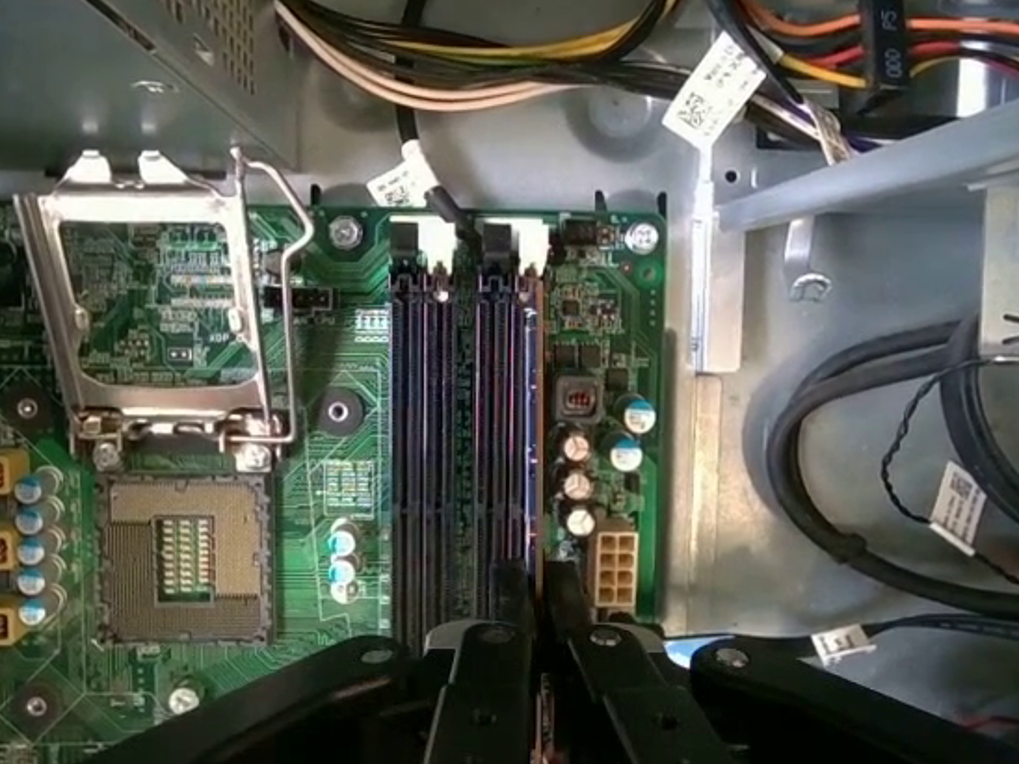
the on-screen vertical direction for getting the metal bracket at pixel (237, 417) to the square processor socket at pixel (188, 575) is down
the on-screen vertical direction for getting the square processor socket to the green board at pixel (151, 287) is up
